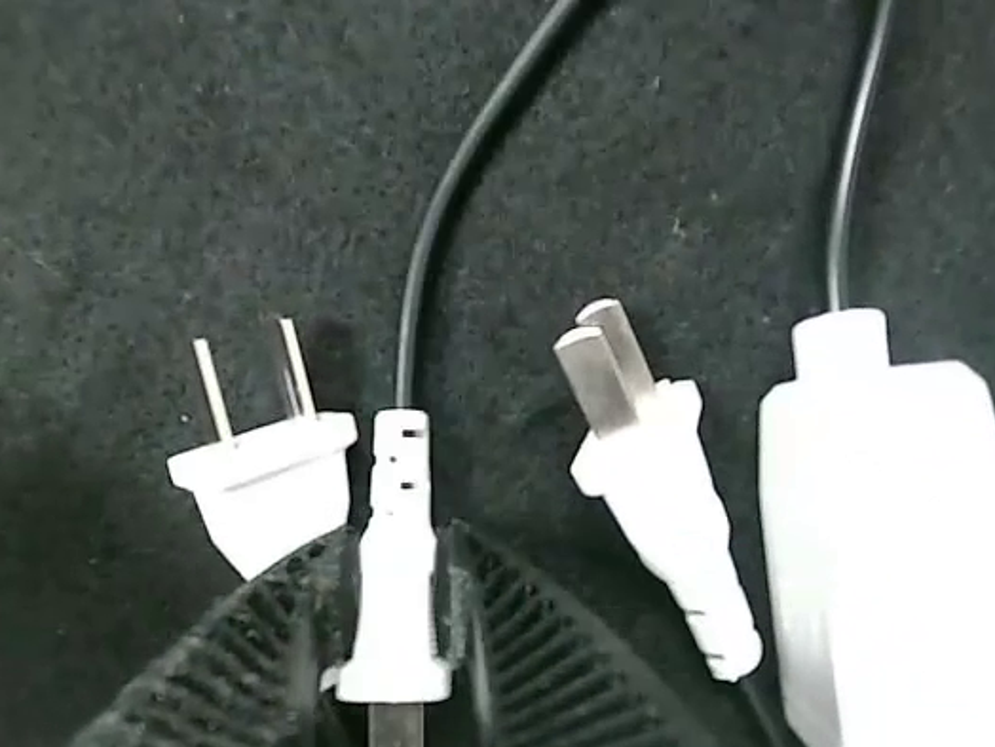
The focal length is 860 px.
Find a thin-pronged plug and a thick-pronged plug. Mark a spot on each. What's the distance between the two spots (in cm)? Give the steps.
Thin-pronged plug: at (255, 474), depth: about 11.8 cm
Thick-pronged plug: at (667, 498), depth: about 11.2 cm
Gap in the image plane: about 5.5 cm
Depth gap = 11.8 - 11.2 = 0.6 cm
Total distance = sqrt(gap in the image plane^2 + depth gap^2) = sqrt(5.5^2 + 0.6^2) = 5.5 cm
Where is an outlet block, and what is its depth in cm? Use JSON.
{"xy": [891, 573], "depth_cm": 9.9}
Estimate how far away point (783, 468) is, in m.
0.113
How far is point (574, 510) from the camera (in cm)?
12.7
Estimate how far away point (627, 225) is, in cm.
12.4
